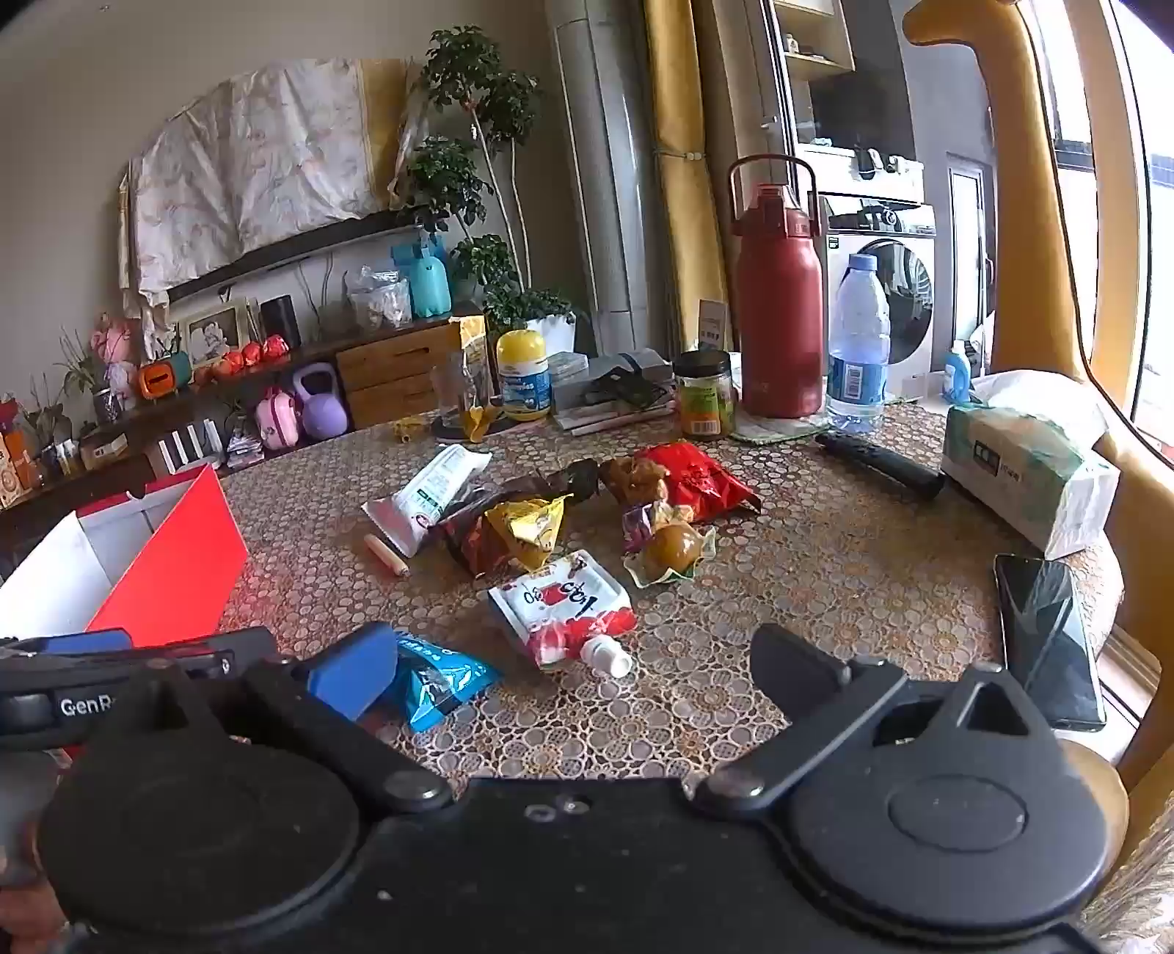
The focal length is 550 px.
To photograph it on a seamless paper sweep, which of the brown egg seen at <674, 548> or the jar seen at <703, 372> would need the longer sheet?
the jar
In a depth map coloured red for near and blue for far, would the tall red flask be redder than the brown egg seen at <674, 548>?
no
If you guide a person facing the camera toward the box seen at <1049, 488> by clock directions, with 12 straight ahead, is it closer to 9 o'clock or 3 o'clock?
9 o'clock
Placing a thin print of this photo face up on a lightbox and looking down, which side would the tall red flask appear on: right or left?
right
